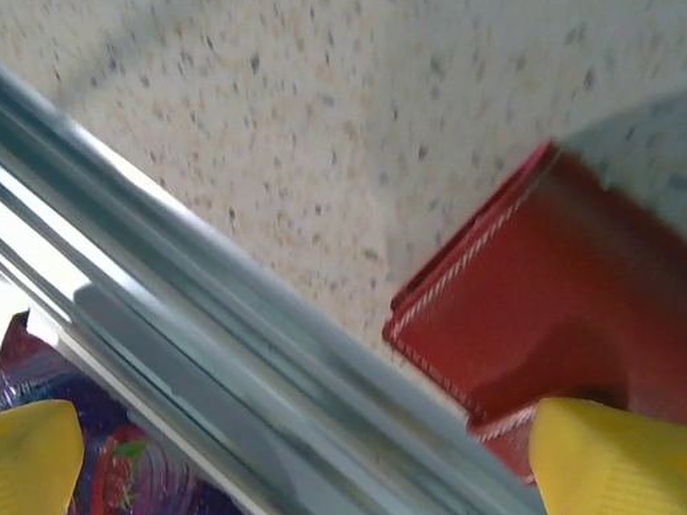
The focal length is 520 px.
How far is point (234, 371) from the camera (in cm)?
21.3
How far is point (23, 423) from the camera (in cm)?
8.0
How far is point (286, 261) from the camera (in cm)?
18.6
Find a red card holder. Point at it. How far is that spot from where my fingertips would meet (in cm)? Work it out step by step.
Where the fingertips would meet: at (303, 426), depth ~ 9.3 cm
Red card holder: at (565, 293), depth ~ 12.5 cm
Forward = object depth - fingertip depth = 12.5 - 9.3 = 3.2 cm
Right of the fingertips ~ 6.4 cm
Down from the fingertips ~ -2.0 cm
Distance = sqrt(forward**2 + right**2 + down**2) = sqrt(3.2**2 + 6.4**2 + (-2.0)**2) = 7.4 cm
